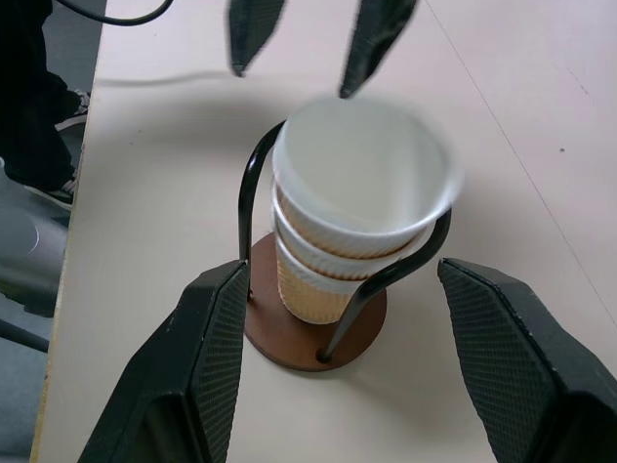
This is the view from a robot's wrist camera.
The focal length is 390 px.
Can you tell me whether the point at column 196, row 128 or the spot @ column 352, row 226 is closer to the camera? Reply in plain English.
Checking the point at column 196, row 128 against the spot @ column 352, row 226, the one with less depth is the spot @ column 352, row 226.
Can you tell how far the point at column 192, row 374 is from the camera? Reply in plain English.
The distance from the camera to the point at column 192, row 374 is 60 mm.
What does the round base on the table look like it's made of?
It looks like brown-stained wood, though it could be a painted or coated material.
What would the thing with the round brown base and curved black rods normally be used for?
Holding a stack of cups
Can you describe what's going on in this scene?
A gripper with dark, textured fingers is positioned over a pale tabletop where a few nested cups stand in a holder with black rods. Off to the left, past the table's edge, someone's legs and shoes can be seen on a grey floor.
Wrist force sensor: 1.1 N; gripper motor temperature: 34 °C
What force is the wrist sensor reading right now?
1.1 N
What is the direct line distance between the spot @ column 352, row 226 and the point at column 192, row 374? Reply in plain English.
Going straight from the spot @ column 352, row 226 to the point at column 192, row 374 covers 85 mm.
